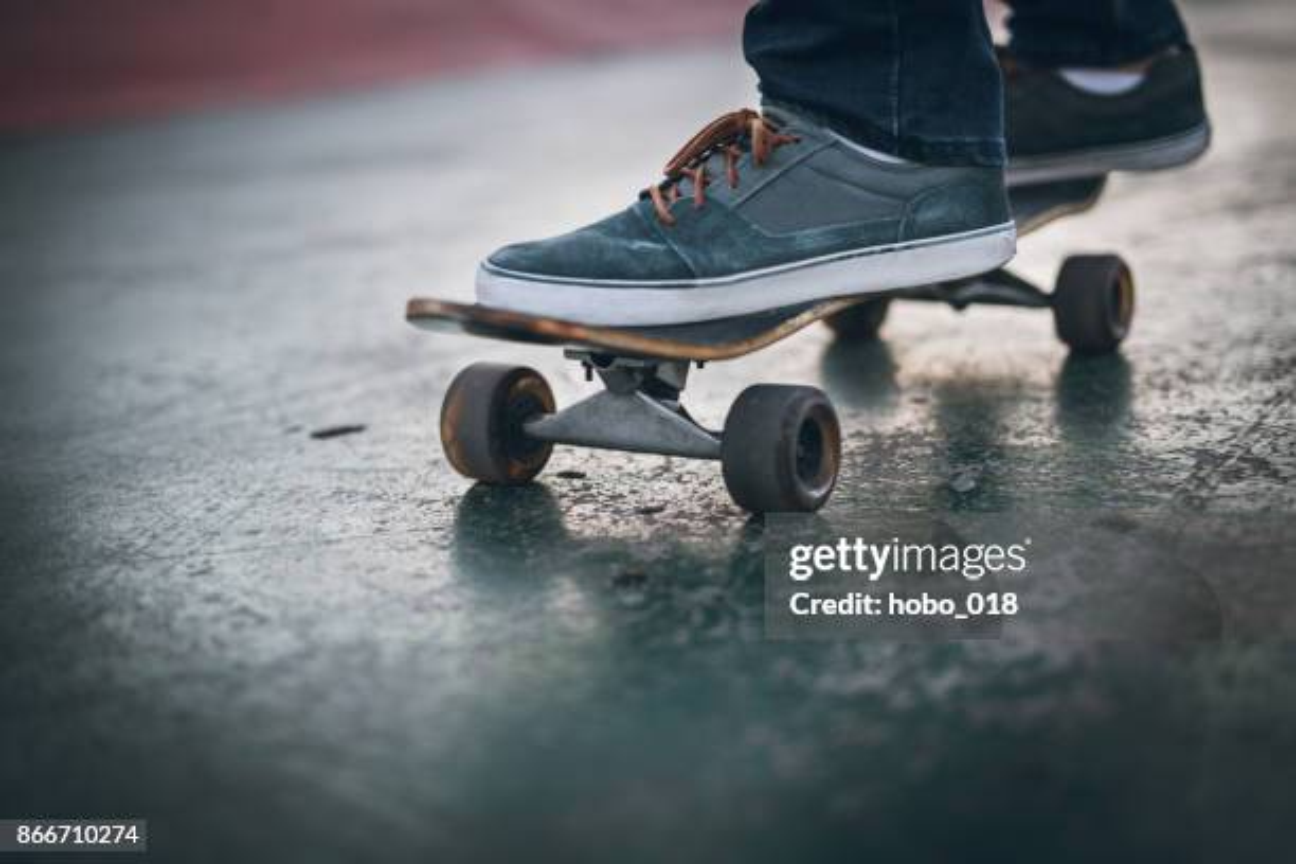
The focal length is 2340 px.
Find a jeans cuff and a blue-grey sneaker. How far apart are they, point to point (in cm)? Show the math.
Jeans cuff: at (905, 142), depth ≈ 138.1 cm
Blue-grey sneaker: at (761, 234), depth ≈ 134.2 cm
Gap in the image plane ≈ 10.4 cm
Depth gap = 138.1 - 134.2 = 3.9 cm
Total distance = sqrt(gap in the image plane^2 + depth gap^2) = sqrt(10.4^2 + 3.9^2) = 11.1 cm
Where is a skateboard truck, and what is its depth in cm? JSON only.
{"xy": [644, 422], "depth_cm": 133.3}
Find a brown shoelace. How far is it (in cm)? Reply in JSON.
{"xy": [710, 147], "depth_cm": 138.1}
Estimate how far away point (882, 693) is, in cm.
108.4
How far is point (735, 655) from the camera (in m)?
1.13
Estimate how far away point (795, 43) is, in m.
1.39
